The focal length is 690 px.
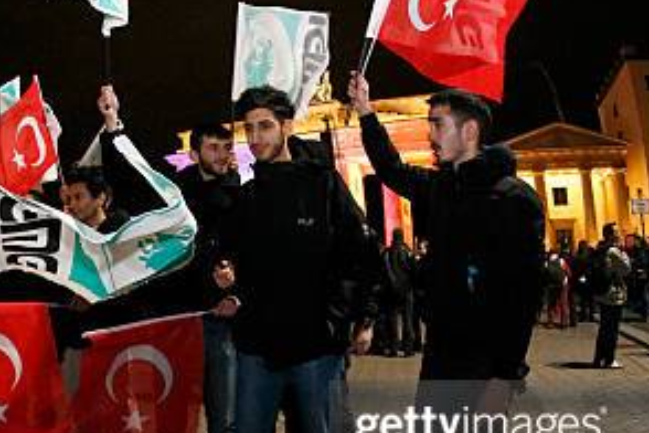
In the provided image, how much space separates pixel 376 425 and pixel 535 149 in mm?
63441

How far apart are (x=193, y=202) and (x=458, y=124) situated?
1.75m

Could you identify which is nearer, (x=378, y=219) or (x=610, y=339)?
(x=378, y=219)

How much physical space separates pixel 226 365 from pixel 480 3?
2941 mm

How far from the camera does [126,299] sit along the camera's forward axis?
4.34 m

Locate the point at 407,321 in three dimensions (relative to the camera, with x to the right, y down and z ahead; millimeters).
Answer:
(1423, 1906, 12707)

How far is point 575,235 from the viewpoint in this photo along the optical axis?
6966 cm

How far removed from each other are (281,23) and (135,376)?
3596 millimetres

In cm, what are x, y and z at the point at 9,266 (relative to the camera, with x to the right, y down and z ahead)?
(-193, 29, 399)

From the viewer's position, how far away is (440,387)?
3.52 metres

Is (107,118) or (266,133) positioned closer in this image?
(266,133)

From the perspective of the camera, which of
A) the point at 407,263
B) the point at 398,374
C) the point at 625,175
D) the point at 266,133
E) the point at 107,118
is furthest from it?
the point at 625,175

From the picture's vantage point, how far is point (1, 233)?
3.97 meters

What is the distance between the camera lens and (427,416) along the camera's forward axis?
3551 mm

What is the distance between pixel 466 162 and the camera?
3607 millimetres

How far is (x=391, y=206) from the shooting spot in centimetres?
3204

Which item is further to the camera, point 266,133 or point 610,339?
point 610,339

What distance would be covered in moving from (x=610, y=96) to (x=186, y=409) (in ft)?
268

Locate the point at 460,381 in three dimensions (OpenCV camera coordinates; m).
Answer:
(0.64, 0.81, 3.46)

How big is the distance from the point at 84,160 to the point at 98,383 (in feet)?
7.63

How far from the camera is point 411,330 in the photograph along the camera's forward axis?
42.2 ft

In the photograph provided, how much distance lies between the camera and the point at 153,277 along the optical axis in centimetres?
405

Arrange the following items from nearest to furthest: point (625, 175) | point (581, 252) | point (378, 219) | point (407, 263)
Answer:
point (378, 219) < point (407, 263) < point (581, 252) < point (625, 175)
